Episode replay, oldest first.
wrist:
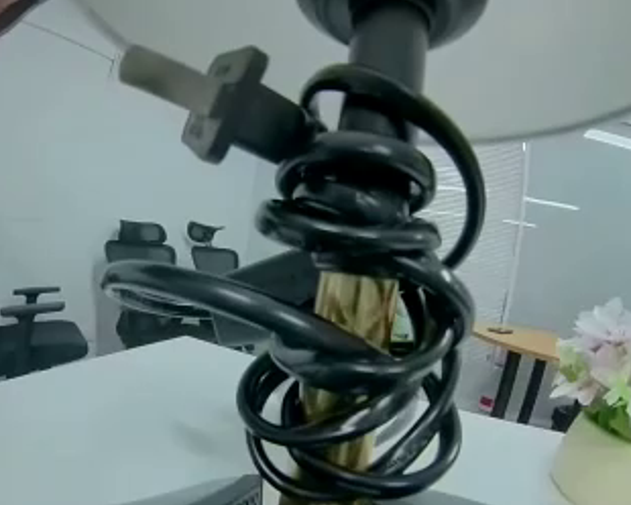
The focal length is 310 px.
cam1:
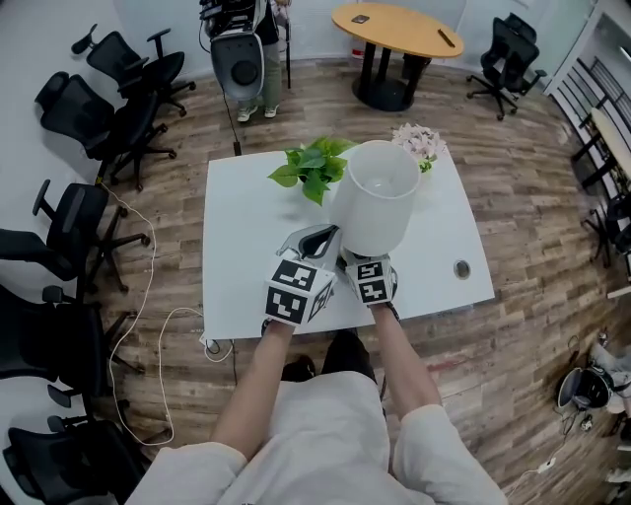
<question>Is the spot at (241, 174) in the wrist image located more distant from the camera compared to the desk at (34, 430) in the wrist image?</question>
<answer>Yes</answer>
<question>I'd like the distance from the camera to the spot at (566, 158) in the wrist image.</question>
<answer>180 centimeters</answer>
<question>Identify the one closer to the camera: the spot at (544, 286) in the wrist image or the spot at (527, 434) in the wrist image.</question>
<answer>The spot at (527, 434) in the wrist image</answer>
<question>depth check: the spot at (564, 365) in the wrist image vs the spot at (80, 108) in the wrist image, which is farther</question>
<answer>The spot at (80, 108) in the wrist image</answer>
